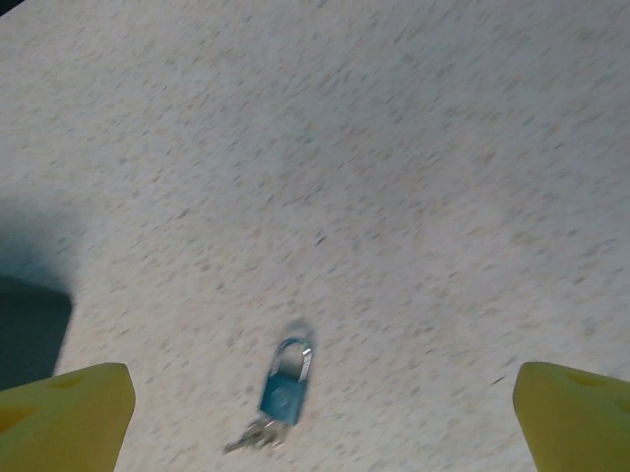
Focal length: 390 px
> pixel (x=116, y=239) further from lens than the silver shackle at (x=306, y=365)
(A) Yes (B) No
A
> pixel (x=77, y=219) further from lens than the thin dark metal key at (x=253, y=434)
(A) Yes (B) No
A
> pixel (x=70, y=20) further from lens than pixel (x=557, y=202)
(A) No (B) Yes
B
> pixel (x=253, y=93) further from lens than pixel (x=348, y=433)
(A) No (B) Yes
B
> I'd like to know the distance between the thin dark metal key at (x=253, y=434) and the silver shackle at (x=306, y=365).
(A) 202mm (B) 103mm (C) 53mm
C
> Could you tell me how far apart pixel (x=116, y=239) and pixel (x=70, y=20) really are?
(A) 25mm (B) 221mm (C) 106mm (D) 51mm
B
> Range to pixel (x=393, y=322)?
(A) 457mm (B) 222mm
B
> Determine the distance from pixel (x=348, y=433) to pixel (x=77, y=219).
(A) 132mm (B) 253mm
B
